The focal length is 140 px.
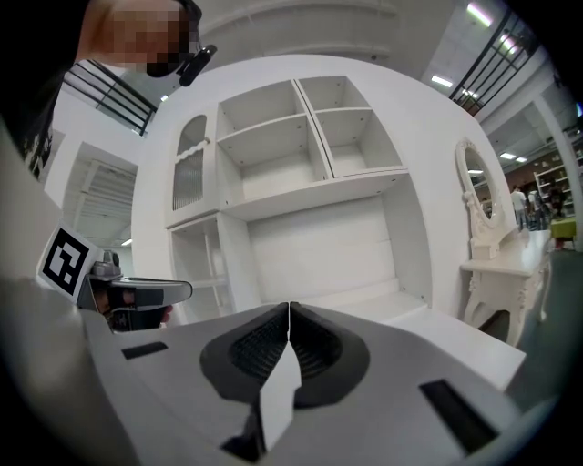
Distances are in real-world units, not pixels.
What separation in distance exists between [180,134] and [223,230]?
615mm

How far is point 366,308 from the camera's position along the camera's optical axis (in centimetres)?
48.1

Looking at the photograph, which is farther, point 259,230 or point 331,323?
point 259,230

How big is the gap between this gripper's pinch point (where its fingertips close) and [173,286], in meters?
0.137

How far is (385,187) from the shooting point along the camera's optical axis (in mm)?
503

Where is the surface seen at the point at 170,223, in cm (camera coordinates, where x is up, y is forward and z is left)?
(4.7, 45.6, 48.9)

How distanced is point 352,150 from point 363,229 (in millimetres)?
424

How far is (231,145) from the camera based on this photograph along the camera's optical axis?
1.680 ft

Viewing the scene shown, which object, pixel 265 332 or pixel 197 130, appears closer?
pixel 265 332

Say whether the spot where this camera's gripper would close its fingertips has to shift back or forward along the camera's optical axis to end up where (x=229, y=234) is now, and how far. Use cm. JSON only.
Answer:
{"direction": "forward", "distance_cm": 37.6}

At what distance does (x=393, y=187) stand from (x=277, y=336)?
641 millimetres

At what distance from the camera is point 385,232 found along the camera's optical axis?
1.932ft

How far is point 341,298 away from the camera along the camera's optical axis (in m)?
0.579

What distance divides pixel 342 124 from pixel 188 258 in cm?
91.2

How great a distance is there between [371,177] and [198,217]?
61.5 cm

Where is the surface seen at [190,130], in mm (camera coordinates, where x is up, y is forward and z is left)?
(521, 495, 498)

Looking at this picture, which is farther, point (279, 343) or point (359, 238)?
point (359, 238)

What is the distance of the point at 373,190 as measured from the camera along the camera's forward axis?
0.523 m

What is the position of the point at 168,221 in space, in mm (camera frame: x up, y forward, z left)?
(56, 459, 510)

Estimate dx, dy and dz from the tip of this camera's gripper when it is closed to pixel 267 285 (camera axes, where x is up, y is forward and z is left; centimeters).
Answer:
(-19.8, 55.0, 11.0)

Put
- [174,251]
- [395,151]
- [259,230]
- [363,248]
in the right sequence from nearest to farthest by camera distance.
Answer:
[395,151], [174,251], [363,248], [259,230]

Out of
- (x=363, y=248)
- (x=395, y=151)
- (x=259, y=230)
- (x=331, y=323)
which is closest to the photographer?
(x=331, y=323)

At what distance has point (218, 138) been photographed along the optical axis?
0.479 metres

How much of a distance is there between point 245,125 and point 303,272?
915mm

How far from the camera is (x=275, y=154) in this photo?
643 millimetres

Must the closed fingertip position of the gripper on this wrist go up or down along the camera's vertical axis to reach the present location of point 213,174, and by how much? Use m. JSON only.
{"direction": "up", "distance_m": 0.276}

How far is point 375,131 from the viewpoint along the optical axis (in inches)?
17.37
